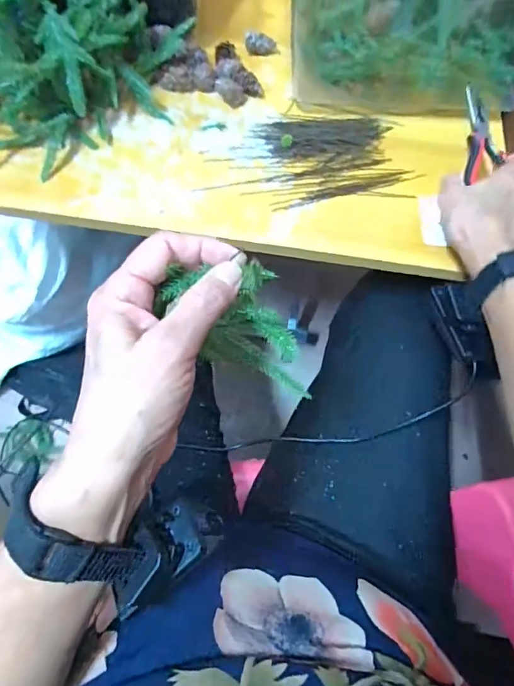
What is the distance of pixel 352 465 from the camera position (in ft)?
1.40

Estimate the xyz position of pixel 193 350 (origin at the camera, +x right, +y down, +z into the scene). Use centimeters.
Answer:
(-2.9, 0.4, 21.3)

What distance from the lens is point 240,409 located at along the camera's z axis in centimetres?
90.9

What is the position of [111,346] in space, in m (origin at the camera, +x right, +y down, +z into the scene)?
(-0.066, 0.002, 0.211)

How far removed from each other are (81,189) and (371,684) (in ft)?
1.49

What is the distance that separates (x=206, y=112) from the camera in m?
0.52

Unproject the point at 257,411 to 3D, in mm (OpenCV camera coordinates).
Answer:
(2, 134, 916)

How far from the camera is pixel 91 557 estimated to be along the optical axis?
8.52 inches

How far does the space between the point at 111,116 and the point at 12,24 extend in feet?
0.36

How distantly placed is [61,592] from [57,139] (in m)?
0.42

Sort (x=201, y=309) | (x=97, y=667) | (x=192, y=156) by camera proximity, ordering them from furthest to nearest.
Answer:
(x=192, y=156) > (x=97, y=667) > (x=201, y=309)

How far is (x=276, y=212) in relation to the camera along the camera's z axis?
45.2cm

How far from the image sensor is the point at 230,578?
0.29 m

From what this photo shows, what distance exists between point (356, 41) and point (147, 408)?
20.01 inches

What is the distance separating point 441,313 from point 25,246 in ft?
1.79

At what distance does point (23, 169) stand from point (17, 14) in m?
0.14

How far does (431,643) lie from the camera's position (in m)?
0.31

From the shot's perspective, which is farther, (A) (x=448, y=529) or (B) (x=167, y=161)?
(B) (x=167, y=161)

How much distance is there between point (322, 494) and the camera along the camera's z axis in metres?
0.42

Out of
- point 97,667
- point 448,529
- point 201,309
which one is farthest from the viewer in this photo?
point 448,529

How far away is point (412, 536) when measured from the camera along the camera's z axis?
1.281 feet

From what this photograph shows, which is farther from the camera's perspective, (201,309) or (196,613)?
(196,613)
